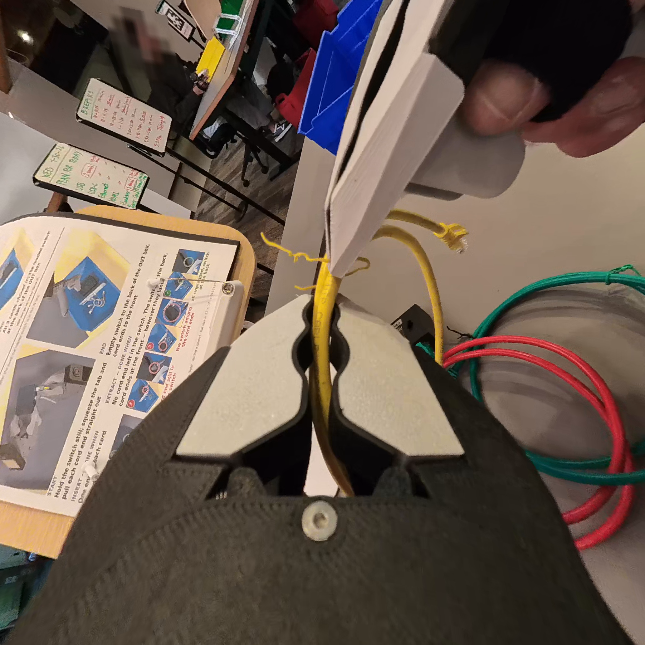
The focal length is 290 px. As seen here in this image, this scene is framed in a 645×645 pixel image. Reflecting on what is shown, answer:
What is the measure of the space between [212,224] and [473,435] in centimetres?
32.9

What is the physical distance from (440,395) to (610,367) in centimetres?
21.2

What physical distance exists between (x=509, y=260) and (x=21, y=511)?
1.659 feet

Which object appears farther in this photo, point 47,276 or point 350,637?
point 47,276

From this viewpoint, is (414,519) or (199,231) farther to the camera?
(199,231)

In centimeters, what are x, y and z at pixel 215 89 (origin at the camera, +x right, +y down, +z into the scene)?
(-72.5, -158.6, 194.4)

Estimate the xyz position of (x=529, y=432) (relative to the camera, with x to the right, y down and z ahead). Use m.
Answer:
(0.161, 0.085, 0.225)

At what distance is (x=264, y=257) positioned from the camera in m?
2.31

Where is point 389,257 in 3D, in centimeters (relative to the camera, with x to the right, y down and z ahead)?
(8.8, -8.7, 38.0)

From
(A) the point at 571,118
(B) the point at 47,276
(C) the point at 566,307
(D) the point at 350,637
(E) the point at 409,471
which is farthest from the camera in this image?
(B) the point at 47,276

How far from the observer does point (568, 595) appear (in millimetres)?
44

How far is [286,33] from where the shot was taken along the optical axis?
237.1cm

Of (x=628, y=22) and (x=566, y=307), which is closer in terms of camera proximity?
(x=628, y=22)

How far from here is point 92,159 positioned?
1.18 m

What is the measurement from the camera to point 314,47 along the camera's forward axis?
2.74 meters

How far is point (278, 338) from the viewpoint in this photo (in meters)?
0.10

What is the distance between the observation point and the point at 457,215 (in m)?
0.32

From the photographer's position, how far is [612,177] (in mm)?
231

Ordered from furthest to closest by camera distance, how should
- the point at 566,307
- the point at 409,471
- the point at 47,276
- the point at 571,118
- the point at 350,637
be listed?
the point at 47,276
the point at 566,307
the point at 571,118
the point at 409,471
the point at 350,637

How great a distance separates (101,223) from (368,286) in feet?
1.06

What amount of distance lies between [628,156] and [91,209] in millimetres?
516

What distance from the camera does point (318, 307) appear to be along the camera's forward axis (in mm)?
112

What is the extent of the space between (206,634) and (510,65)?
0.14m
